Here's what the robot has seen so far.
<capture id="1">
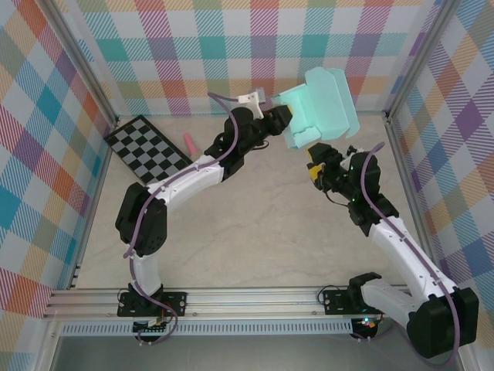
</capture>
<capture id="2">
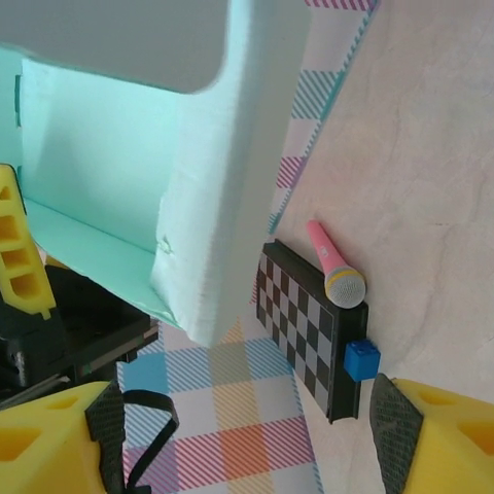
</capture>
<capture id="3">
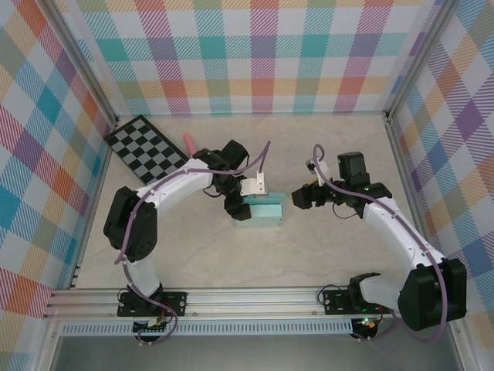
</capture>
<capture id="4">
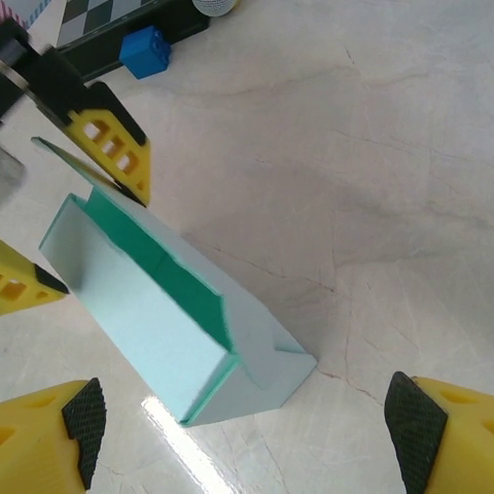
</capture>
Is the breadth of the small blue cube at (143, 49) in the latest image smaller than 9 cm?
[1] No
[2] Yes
2
